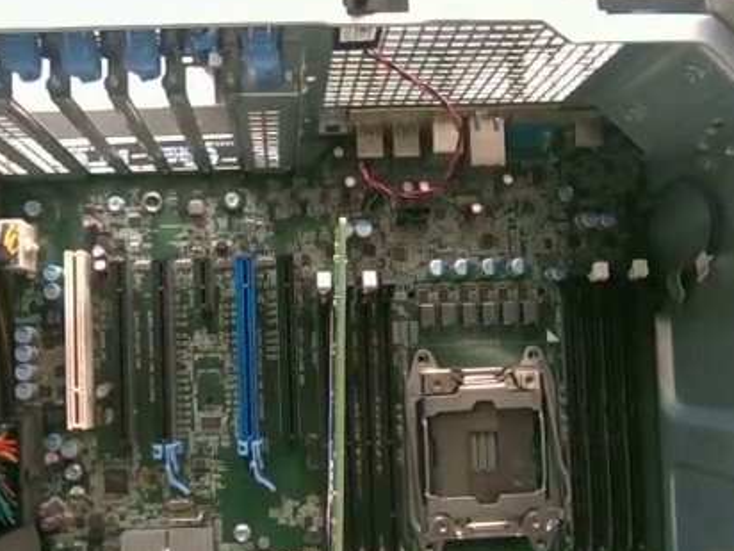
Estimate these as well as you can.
From where the picture was taken, the spot at pixel (x=478, y=535) is about 34 cm away.
The CPU socket at (x=485, y=441) has a depth from the camera of 35 cm.
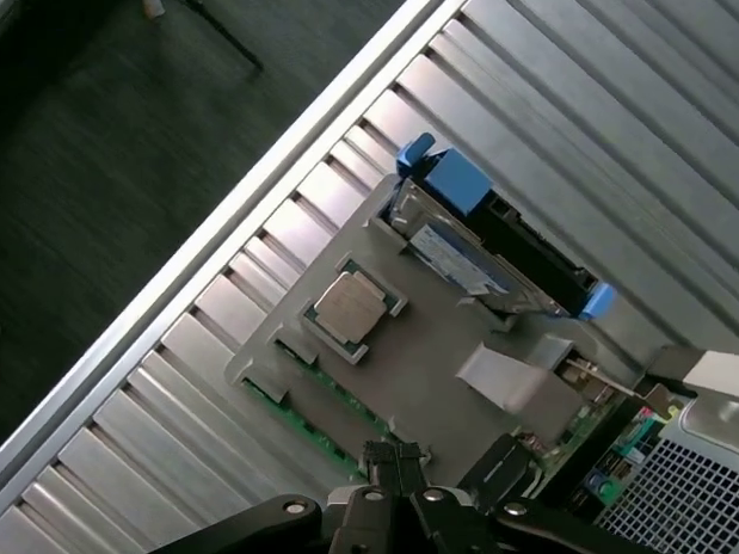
From where the picture was taken, the blue caddy at (x=461, y=183) is about 21 cm away.
The square processor chip at (x=351, y=306) has a depth from the camera of 35 cm.
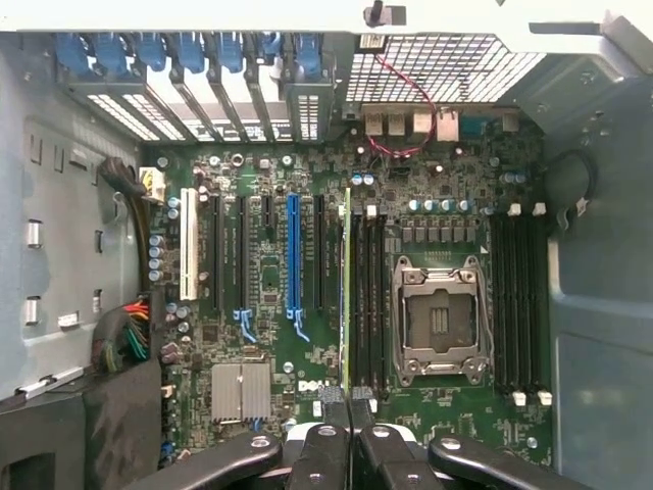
From where the picture was taken, the processor socket at (x=441, y=321) is about 32 cm away.
The spot at pixel (x=262, y=81) has a depth from the camera of 22 cm.
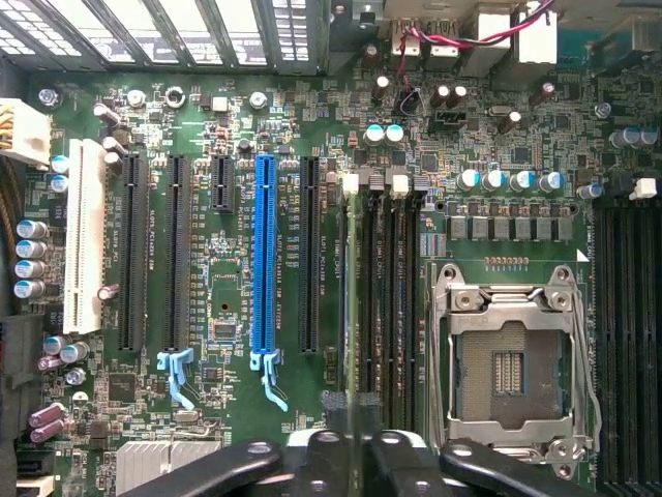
From where the picture was taken, the square silver processor socket at (x=511, y=357) is about 19 cm away.
The spot at pixel (x=192, y=358) has a depth from the camera of 19 cm.
